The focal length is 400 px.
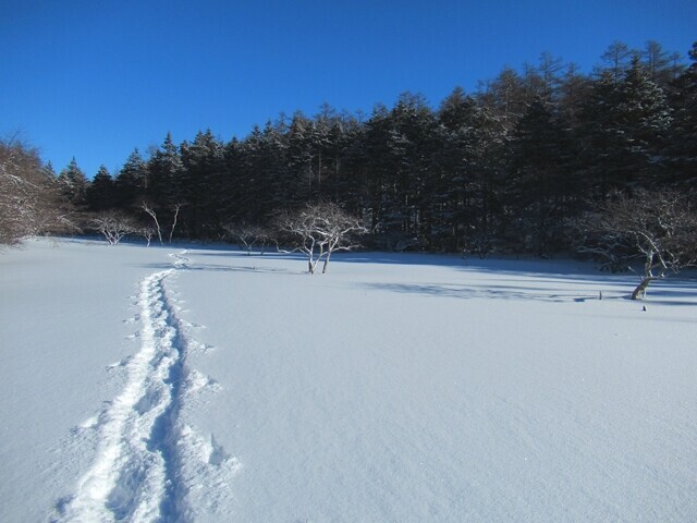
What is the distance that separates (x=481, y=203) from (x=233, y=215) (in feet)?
93.1

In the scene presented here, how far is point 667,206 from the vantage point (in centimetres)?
1350

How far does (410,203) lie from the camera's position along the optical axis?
3819 centimetres

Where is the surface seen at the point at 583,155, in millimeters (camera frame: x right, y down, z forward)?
(15512, -7018, 26109)

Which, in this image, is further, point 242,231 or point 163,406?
point 242,231

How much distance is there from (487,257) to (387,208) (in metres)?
12.0

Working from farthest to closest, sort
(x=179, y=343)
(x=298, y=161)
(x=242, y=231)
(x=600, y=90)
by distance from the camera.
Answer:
(x=298, y=161) → (x=242, y=231) → (x=600, y=90) → (x=179, y=343)

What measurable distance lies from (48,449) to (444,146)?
33.7m

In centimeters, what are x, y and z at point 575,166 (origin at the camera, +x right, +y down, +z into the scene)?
(1569, -658, 2730)

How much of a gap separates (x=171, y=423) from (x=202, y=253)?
3182cm

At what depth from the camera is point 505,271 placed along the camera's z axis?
68.4 feet

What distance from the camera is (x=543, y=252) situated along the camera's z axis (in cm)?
2856

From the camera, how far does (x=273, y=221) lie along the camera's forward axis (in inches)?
1393

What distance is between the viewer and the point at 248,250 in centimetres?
3781

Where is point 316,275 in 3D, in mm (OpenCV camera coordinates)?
(-1451, 615, 17844)

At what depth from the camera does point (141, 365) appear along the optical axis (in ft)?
16.6

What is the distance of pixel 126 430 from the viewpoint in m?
3.41

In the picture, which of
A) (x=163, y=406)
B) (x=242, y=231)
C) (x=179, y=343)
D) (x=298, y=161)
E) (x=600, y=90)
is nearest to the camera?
(x=163, y=406)

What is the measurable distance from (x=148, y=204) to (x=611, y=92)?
50.5 meters

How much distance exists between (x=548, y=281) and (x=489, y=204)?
17178mm

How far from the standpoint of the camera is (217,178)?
50.3 meters

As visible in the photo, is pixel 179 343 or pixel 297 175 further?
pixel 297 175

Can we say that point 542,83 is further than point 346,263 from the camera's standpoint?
Yes
